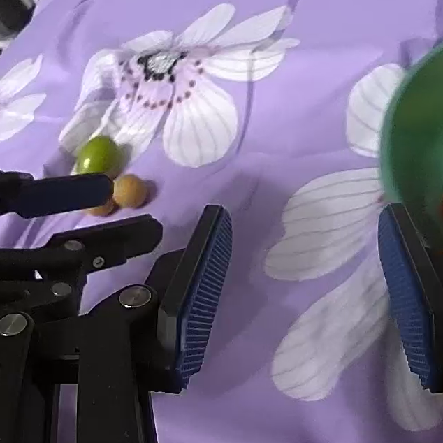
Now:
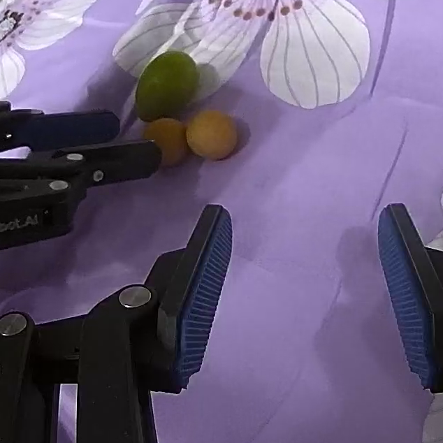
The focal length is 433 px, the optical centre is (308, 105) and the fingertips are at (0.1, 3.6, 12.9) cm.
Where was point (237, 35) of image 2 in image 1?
[147, 121]
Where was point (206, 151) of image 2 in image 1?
[128, 204]
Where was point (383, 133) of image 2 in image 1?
[245, 179]
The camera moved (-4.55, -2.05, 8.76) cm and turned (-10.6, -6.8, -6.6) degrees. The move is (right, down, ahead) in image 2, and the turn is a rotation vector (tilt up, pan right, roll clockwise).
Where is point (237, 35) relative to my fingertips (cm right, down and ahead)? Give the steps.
Same point in image 1: (147, 121)
Lens distortion: too large to triangulate
Depth by eye ≈ 26.2 cm
Right of the camera = (x - centre x) · depth / focal length = (237 - 308) · 26.2 / 433 = -4.3 cm
Down from the camera = (y - centre y) · depth / focal length = (35 - 105) · 26.2 / 433 = -4.2 cm
From the fingertips = (right, down, depth) - fingertips = (-4.3, -4.2, 26.2) - (0.1, 3.6, 12.9) = (-4.4, -7.8, 13.3) cm
Between the fingers? no
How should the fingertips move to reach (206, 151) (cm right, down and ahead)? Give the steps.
Same point in image 1: (128, 204)
Lens distortion: too large to triangulate
Depth by eye ≈ 20.3 cm
Right of the camera = (x - centre x) · depth / focal length = (206 - 308) · 20.3 / 433 = -4.8 cm
Down from the camera = (y - centre y) · depth / focal length = (151 - 105) · 20.3 / 433 = 2.2 cm
From the fingertips = (right, down, depth) - fingertips = (-4.8, 2.2, 20.3) - (0.1, 3.6, 12.9) = (-4.9, -1.4, 7.4) cm
Between the fingers? no
